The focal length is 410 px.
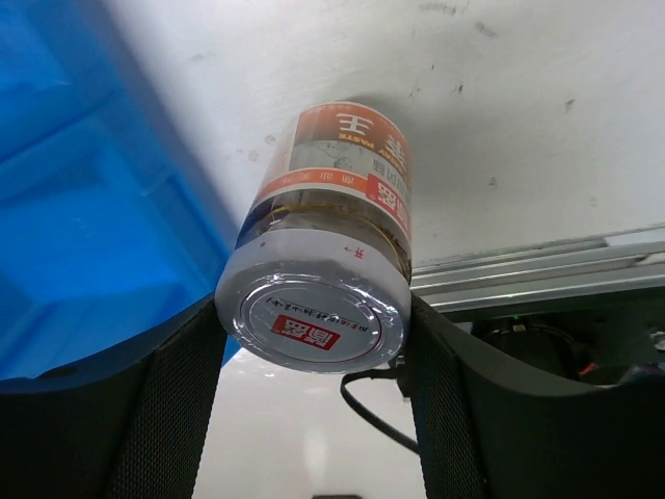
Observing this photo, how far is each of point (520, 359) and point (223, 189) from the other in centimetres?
21.1

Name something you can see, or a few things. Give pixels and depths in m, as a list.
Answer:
- grey condiment bottle (323, 301): 0.116 m
- metal rail (540, 274): 0.263 m

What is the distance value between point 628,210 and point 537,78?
9.5 cm

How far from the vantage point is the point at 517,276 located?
265mm

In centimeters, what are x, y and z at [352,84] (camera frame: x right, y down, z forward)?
(1.0, -8.3, 19.6)

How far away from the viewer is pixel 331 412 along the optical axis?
0.407 metres

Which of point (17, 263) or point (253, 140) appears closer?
point (253, 140)

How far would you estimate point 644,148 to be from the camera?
0.643 feet

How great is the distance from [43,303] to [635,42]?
0.438 m

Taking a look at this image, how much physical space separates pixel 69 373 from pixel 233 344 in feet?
0.580

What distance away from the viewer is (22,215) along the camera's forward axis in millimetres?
283

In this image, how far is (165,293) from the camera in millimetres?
302

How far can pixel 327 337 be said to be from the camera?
5.06 inches

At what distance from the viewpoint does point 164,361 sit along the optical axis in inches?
3.59

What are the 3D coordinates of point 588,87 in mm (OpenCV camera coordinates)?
(116, -76, 182)

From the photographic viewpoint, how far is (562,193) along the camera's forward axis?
219 mm

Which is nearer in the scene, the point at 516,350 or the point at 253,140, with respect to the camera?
the point at 253,140

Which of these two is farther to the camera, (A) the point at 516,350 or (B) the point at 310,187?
(A) the point at 516,350
